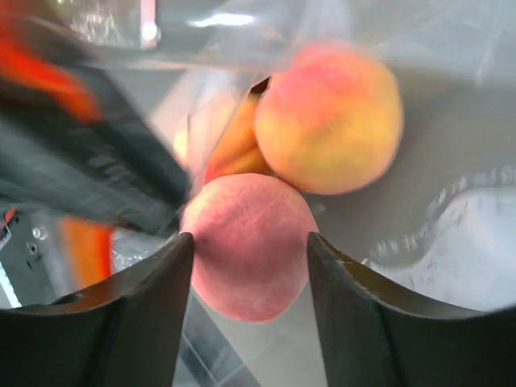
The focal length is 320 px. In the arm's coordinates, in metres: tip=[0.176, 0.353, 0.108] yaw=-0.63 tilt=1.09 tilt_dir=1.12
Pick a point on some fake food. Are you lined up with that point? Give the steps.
Fake food: pixel (331, 121)
Going straight down, the gripper lands at: (250, 239)
Error right in the image ≈ 0.039 m
Error up in the image ≈ 0.054 m
Image right, in the arm's axes = (cos(yaw), sin(yaw)) = (cos(-0.63), sin(-0.63)) = (0.808, -0.589)
Image up, in the arm's axes = (-sin(yaw), cos(yaw)) = (0.589, 0.808)
Move = error right * image right + error up * image up = 0.039 * (0.808, -0.589) + 0.054 * (0.589, 0.808) = (0.063, 0.021) m
Target = tip + move = (0.176, 0.353) + (0.063, 0.021) = (0.239, 0.374) m
Distance to move = sqrt(0.063^2 + 0.021^2) = 0.066 m
Lined up (within 0.02 m)? 0.066 >= 0.02, so no
